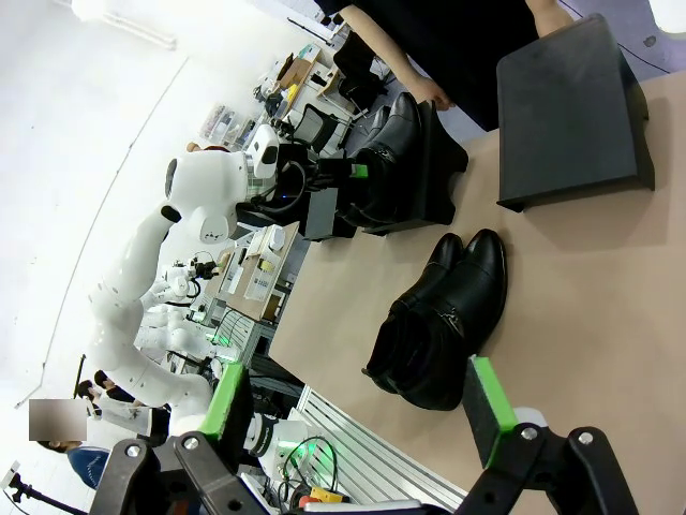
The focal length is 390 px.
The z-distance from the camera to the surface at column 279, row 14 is 4.2 metres.
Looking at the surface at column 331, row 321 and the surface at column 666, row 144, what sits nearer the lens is the surface at column 666, row 144.
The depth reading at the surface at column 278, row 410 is 2.4 metres.
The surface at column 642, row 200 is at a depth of 0.4 metres.
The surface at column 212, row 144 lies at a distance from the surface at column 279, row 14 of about 2.2 metres.
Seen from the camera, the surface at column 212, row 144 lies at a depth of 5.5 metres.
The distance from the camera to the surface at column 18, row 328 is 3.7 metres.
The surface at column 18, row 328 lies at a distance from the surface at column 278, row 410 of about 3.9 metres.
